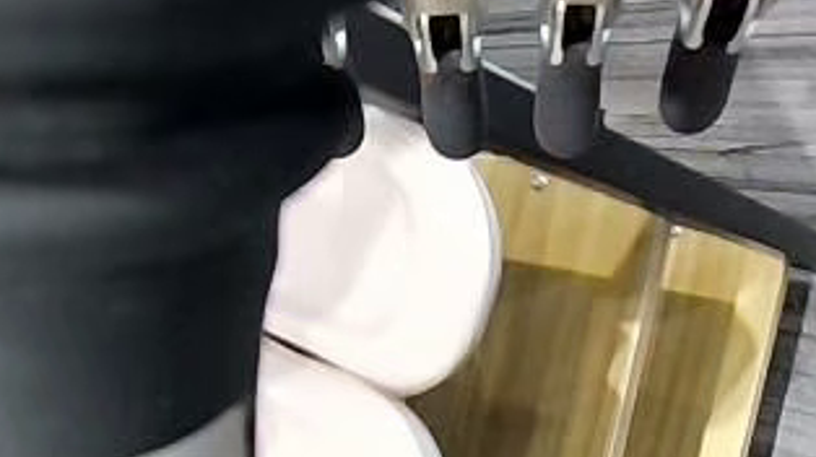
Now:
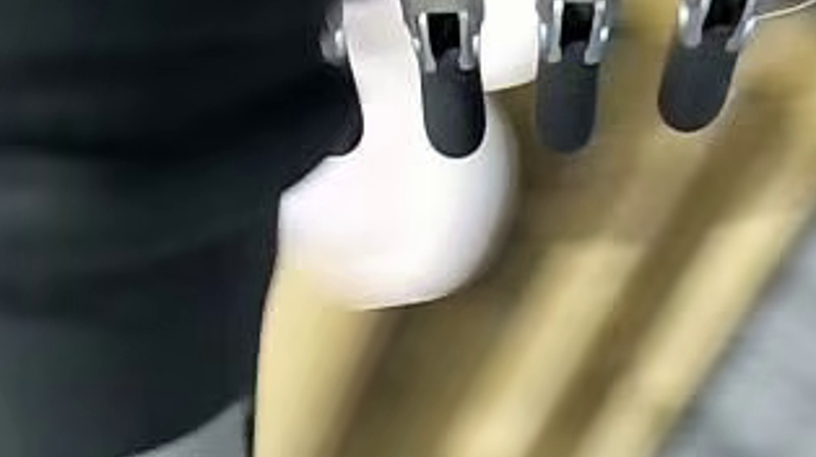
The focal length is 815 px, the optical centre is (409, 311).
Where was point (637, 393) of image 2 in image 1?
out of view
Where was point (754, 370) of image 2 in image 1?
out of view
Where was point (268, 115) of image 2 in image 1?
on the gripper
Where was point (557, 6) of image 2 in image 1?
on the gripper
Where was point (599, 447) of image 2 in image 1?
out of view
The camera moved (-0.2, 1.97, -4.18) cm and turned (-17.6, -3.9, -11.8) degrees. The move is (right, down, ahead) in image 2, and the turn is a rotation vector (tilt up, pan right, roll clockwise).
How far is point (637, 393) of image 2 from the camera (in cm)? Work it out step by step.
Same point in image 1: out of view, so can't triangulate
Depth: about 68.6 cm
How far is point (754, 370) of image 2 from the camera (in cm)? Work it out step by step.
Same point in image 1: out of view, so can't triangulate
Depth: about 71.9 cm
